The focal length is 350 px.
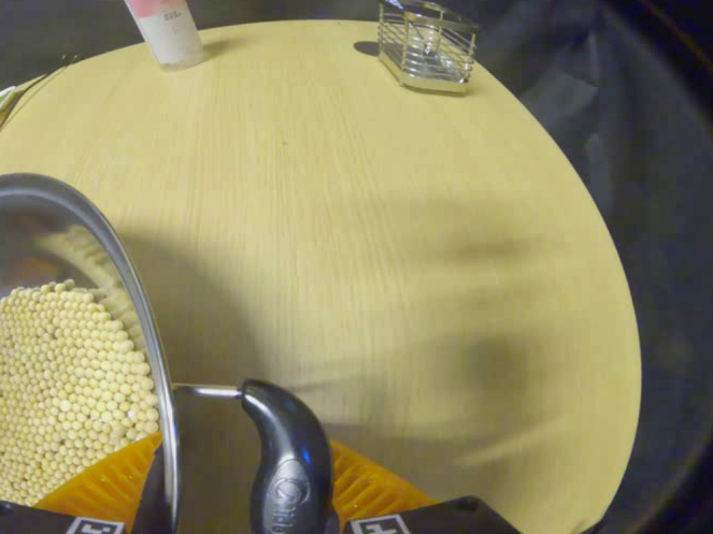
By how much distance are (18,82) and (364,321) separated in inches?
27.63

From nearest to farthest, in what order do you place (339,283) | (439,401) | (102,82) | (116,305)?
(116,305) < (439,401) < (339,283) < (102,82)

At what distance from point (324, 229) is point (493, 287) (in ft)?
0.350

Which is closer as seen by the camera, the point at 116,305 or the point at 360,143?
the point at 116,305

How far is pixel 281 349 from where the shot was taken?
16.1 cm

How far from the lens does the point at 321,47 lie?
32.9 centimetres

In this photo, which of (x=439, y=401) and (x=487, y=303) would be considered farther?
(x=487, y=303)

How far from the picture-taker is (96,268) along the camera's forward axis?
133 millimetres

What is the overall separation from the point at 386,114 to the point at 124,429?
0.302m

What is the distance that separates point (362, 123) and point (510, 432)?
253mm

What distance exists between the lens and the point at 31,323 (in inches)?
5.05

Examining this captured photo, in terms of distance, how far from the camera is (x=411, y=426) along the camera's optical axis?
0.152 m

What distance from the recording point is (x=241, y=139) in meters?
0.232

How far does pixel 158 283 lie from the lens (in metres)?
0.168

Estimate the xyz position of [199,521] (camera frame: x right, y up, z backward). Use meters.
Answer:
(-0.060, -0.136, -0.109)

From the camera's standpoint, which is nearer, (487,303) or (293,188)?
(487,303)

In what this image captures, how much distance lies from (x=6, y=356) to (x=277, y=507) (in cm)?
18.6

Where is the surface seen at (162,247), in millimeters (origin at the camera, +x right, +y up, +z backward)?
(-111, 15, -180)

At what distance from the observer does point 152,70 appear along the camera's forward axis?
0.292 metres

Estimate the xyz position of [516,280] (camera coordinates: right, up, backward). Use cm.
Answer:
(10.2, -0.7, -20.1)

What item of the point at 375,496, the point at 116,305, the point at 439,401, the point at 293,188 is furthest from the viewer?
the point at 293,188

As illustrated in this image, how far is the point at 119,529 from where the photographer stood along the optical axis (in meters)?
0.042

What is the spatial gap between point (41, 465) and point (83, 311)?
104 millimetres
